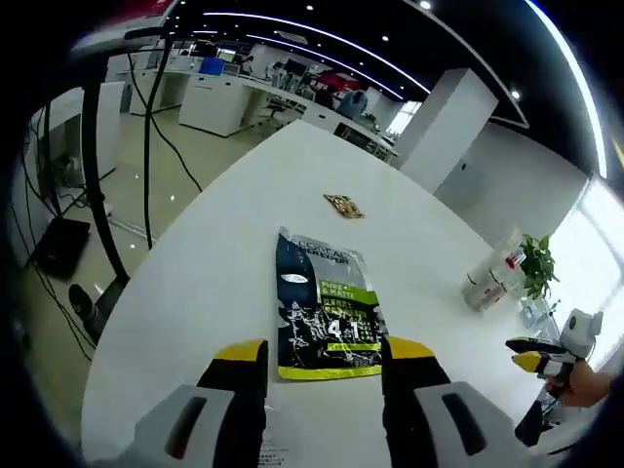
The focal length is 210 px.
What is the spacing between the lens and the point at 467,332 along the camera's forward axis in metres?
0.261

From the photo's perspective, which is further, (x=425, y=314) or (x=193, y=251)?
(x=425, y=314)

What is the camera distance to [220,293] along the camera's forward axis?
14.1cm

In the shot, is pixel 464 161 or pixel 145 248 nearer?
pixel 145 248

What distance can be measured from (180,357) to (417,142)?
2.867 meters

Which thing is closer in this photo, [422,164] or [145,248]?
[145,248]

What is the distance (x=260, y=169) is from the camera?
305 millimetres

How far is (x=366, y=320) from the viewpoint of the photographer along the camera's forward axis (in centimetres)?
19.1

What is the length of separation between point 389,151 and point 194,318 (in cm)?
247.4

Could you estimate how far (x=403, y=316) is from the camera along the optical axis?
0.725 feet

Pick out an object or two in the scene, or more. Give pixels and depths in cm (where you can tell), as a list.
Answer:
- small green leafy plant (537, 265)
- small flat brownish packet (343, 206): 34.5 cm
- broad white oval table (234, 244): 18.1 cm

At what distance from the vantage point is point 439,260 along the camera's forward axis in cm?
39.5

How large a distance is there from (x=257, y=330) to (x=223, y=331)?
0.084 feet

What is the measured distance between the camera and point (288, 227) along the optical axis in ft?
0.773

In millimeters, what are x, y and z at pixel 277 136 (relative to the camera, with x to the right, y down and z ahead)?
(-114, -289, 474)

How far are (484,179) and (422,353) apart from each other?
347.2 cm

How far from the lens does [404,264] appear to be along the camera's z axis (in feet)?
1.005

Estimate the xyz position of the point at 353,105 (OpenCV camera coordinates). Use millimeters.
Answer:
(629, -2753, 3304)
